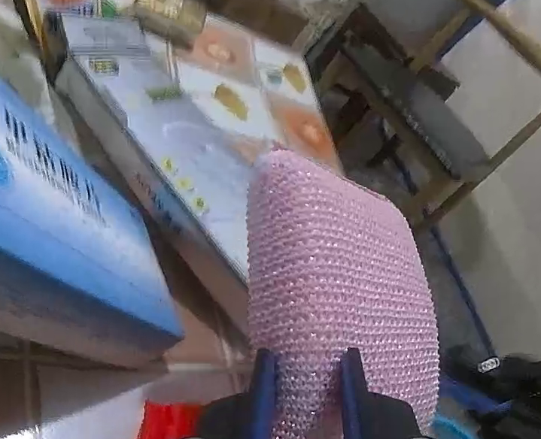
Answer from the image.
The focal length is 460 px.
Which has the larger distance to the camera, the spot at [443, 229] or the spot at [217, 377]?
The spot at [443, 229].
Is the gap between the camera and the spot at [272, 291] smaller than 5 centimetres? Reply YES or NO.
NO.
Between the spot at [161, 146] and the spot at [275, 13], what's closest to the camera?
The spot at [161, 146].
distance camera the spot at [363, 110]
135 centimetres.
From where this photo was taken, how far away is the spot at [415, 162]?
171 centimetres.
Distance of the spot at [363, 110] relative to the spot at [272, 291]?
130 centimetres.
